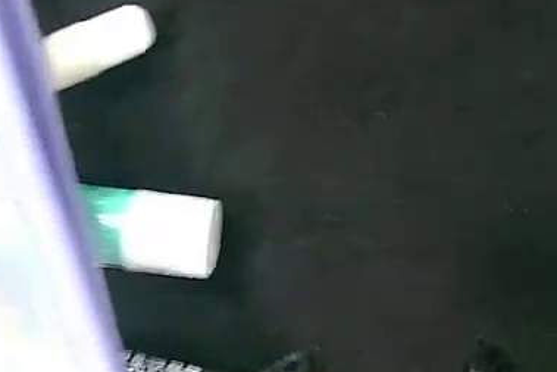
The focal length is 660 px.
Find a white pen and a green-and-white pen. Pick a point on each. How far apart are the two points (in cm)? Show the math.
White pen: at (99, 46), depth ≈ 17.2 cm
Green-and-white pen: at (153, 230), depth ≈ 17.6 cm
Gap in the image plane ≈ 4.8 cm
Depth gap = 17.6 − 17.2 = 0.4 cm
Straight-line distance = √(gap in the image plane² + depth gap²) = √(4.8² + 0.4²) = 4.8 cm
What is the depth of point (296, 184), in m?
0.184
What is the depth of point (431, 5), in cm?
18.0
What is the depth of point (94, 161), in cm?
18.3
